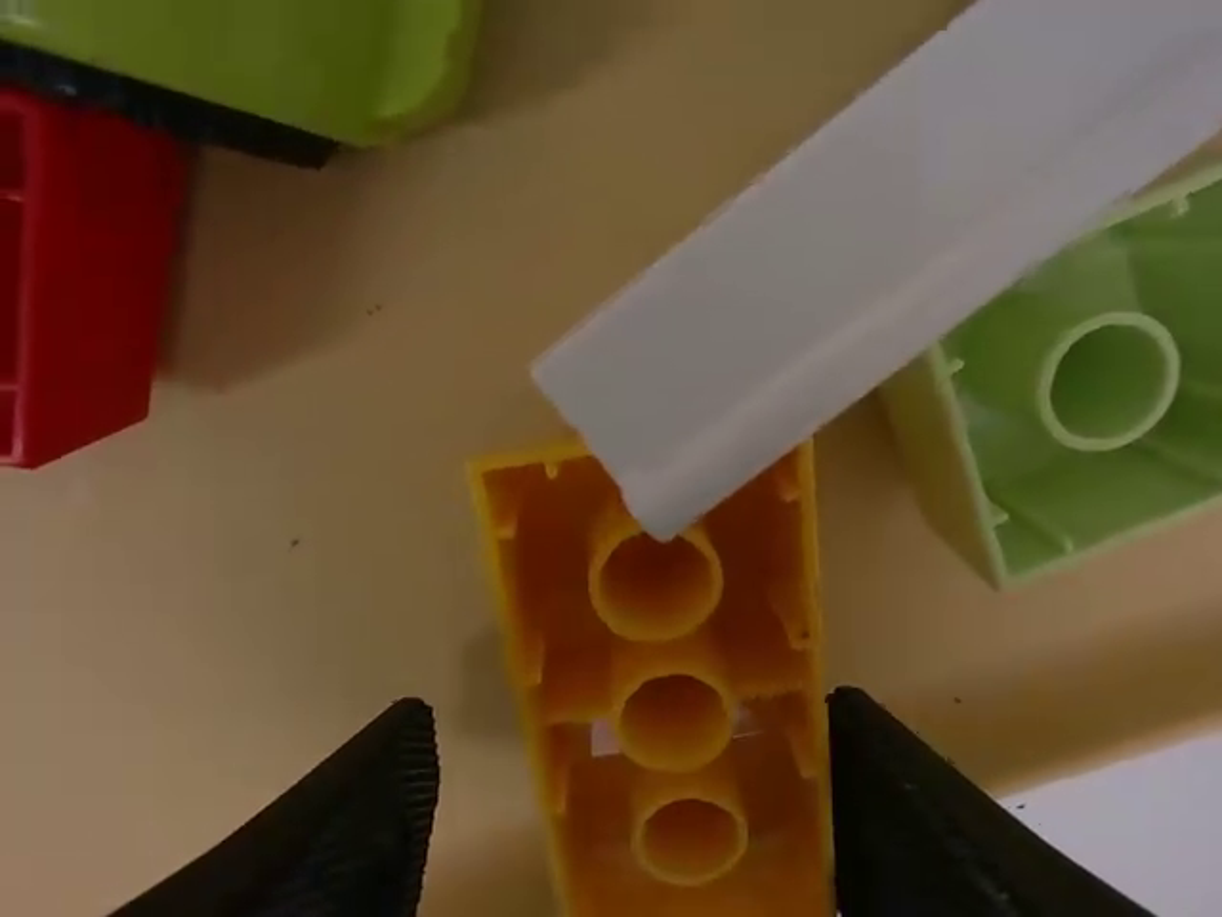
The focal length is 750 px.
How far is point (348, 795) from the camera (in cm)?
6.7
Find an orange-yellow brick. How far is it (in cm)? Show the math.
Location: (673, 726)
Endpoints: (516, 689), (820, 674)
Span in the image = √((820 − 516)² + (689 − 674)²) = 304 px
Physical span ≈ 3.2 cm
Distance from the camera = focal length × physical span ÷ span in the image = 750 × 3.2 ÷ 304 = 7.9 cm
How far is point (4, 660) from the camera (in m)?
0.100
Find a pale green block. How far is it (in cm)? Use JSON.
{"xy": [1127, 409], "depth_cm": 7.3}
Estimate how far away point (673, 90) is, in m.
0.083
